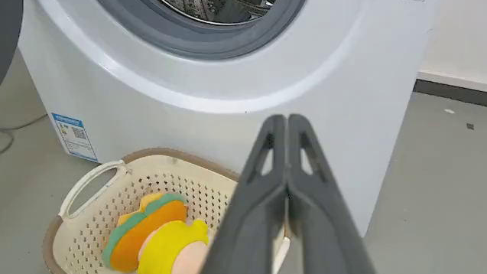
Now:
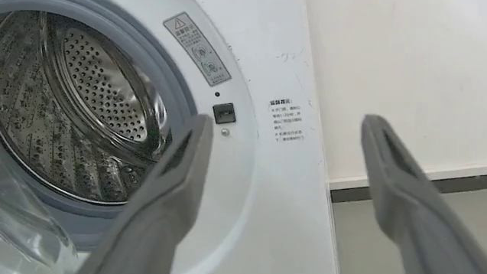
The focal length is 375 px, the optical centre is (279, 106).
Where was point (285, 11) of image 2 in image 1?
out of view
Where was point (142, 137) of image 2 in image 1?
out of view
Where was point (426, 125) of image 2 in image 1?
out of view
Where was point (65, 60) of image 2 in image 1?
out of view
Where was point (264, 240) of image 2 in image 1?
[343, 91]
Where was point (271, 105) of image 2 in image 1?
out of view
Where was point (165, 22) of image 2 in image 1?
out of view
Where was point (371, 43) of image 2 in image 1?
out of view
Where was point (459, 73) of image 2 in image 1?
out of view
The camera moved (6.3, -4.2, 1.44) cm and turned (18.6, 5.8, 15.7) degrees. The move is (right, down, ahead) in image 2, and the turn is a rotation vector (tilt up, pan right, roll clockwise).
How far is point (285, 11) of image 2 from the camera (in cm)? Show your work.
In image 1: out of view, so can't triangulate
Depth ≈ 34.1 cm
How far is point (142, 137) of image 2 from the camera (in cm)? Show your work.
In image 1: out of view, so can't triangulate
Depth ≈ 81.2 cm
